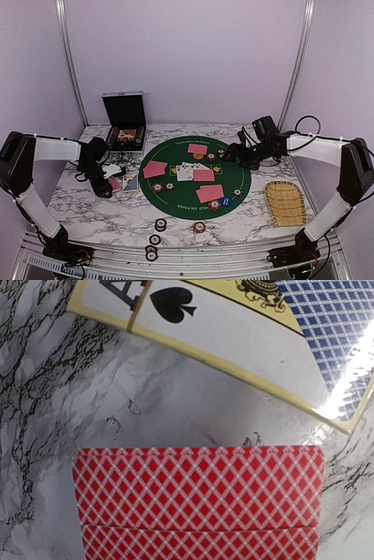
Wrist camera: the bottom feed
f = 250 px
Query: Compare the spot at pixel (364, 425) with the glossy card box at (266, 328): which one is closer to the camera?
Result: the glossy card box at (266, 328)
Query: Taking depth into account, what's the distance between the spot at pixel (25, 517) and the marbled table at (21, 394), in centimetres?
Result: approx. 6.8 cm
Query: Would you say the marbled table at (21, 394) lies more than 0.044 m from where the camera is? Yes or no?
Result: yes
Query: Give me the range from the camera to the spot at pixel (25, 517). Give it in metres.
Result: approx. 0.109 m
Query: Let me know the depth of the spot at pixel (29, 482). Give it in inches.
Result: approx. 4.0 in
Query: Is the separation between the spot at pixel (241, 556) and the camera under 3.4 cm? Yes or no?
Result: no
